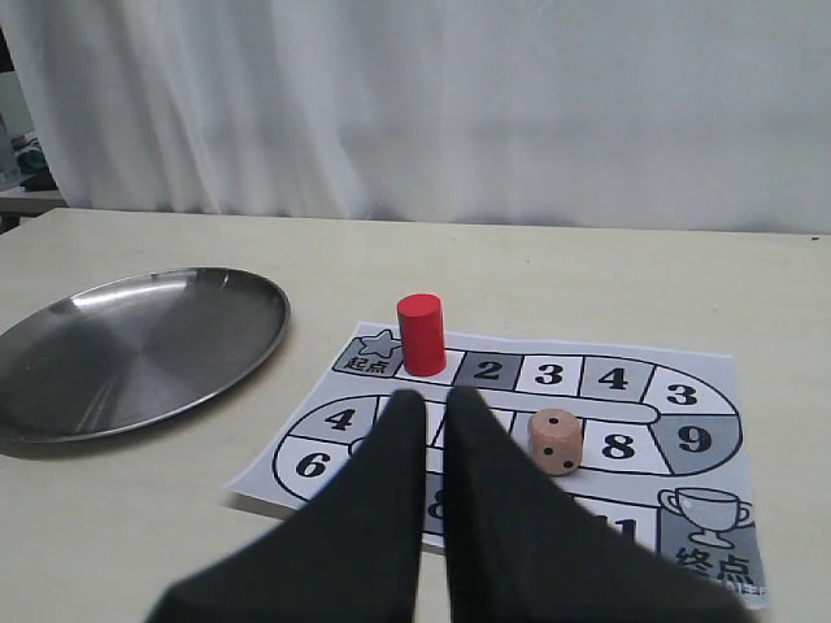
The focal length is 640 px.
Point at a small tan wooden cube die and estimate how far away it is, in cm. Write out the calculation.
Pixel: (555, 438)
Edge pixels: (555, 409), (555, 474)
Span in the image = 474 - 409 = 65 px
Real span: about 3.8 cm
Depth = focal length * real span / span in the image = 640 * 3.8 / 65 = 37.4 cm
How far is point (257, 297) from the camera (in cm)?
61.6
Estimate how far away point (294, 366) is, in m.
0.520
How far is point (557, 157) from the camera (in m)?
0.697
